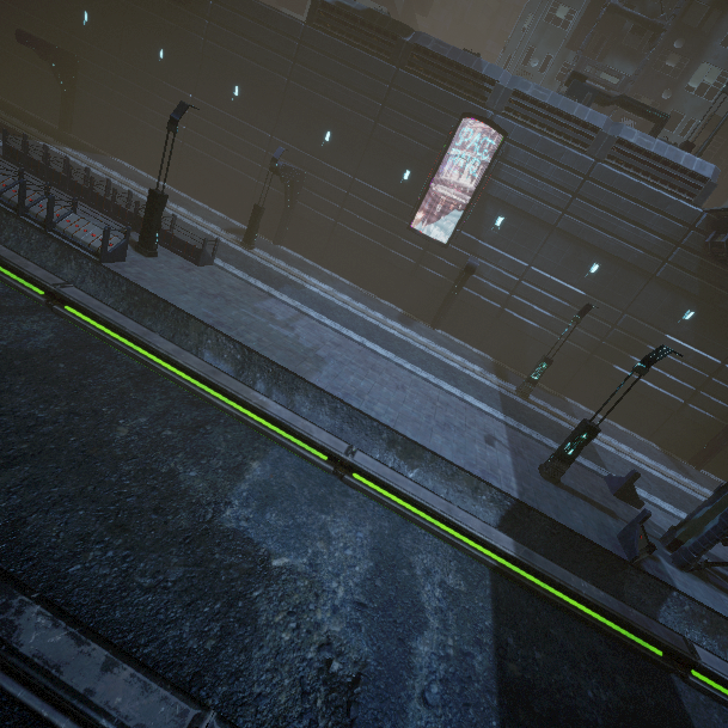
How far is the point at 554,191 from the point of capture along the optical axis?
21.4 meters

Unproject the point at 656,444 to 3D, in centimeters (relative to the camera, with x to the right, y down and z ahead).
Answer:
(1849, 507, 2448)

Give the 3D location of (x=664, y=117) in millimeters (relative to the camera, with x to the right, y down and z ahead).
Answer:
(16689, -13701, 21666)

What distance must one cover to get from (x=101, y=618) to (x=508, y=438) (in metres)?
13.6

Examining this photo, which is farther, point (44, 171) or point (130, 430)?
point (44, 171)

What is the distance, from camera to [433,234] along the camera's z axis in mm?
24028

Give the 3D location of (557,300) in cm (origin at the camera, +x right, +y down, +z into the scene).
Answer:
(1153, -377, 2304)

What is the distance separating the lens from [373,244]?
2471 cm

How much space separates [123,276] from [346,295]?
1211 centimetres

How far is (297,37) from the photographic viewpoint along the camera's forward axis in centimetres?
2217

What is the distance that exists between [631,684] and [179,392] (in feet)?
44.0

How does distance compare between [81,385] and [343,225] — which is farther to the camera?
[343,225]

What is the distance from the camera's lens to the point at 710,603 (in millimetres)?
11421

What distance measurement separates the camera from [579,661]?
8922mm

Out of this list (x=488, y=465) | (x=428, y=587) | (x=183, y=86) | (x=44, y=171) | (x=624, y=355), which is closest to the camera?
(x=428, y=587)

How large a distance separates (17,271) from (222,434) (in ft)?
26.6

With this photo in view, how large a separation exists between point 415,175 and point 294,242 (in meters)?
8.94

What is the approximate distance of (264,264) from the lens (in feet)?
68.4

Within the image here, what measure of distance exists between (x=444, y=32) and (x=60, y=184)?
6298 centimetres

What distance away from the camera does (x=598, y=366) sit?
77.5 ft

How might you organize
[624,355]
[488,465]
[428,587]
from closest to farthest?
1. [428,587]
2. [488,465]
3. [624,355]

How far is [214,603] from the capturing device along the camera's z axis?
657 cm
